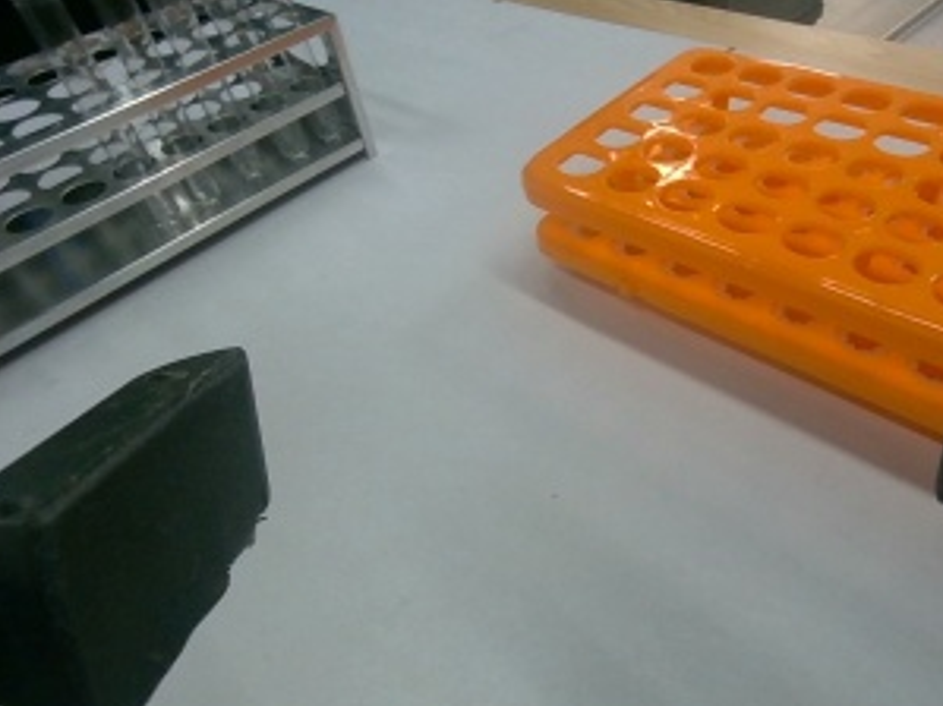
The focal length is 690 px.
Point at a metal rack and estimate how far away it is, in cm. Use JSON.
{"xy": [33, 209], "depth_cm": 28.0}
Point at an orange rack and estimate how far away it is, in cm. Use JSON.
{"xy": [865, 225], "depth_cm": 21.0}
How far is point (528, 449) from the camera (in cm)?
22.5
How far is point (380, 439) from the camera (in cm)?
23.5
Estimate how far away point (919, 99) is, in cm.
25.7
